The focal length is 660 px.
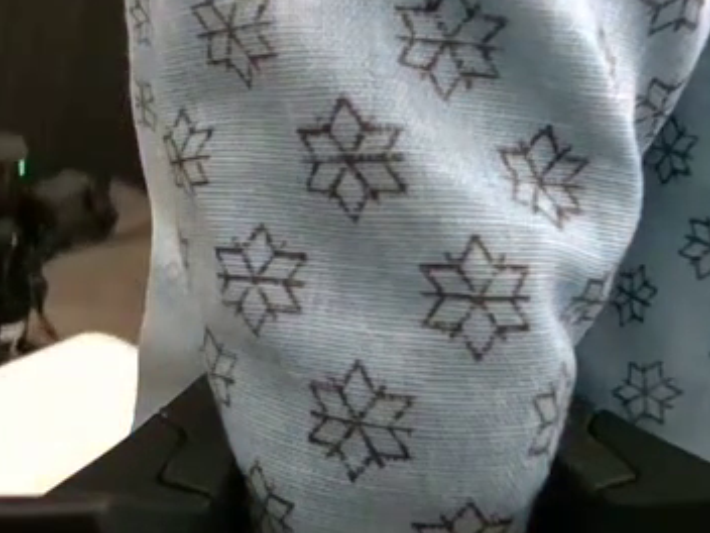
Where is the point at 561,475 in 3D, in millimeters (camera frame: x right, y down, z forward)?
(20, 20, 66)

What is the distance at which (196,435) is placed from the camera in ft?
0.227

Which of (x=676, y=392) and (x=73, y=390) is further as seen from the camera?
(x=73, y=390)

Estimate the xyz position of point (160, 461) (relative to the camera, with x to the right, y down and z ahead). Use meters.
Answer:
(-0.019, 0.019, 0.063)

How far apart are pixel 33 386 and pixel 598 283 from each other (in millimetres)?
511

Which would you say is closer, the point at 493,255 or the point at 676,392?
the point at 493,255

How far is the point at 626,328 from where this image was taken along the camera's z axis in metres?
0.097

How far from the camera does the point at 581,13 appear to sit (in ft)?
0.217

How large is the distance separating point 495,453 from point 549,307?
0.050ft

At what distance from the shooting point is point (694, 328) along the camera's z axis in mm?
94

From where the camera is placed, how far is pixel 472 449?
6.5cm

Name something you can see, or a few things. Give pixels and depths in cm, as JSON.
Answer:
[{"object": "teal cloth", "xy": [362, 439], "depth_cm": 6.4}]

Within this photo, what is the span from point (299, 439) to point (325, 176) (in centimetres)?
2.6

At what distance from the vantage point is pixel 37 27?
207.5 cm

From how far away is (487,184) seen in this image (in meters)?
0.064

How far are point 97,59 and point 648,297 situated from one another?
255.5 centimetres

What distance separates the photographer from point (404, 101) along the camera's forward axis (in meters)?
0.063

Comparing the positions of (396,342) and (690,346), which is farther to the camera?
(690,346)
